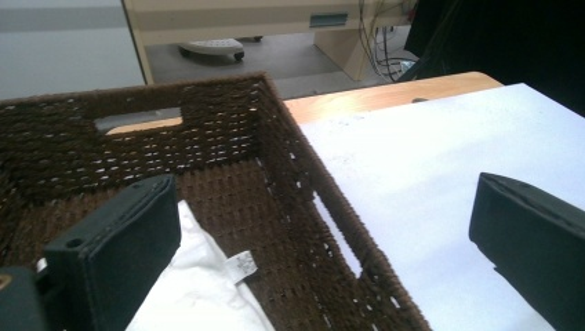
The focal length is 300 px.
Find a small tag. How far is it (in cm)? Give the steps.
Location: (240, 265)
Edge pixels: (228, 272), (253, 260)
Apparent span = √((253 − 228)² + (272 − 260)²) = 28 px
True span ≈ 2.4 cm
Depth = focal length × true span / apparent span = 300 × 2.4 / 28 = 25.7 cm
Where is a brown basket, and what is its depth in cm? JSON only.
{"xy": [240, 159], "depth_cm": 38.3}
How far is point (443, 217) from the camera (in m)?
0.354
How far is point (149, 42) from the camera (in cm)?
125.2
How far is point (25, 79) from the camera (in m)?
1.104
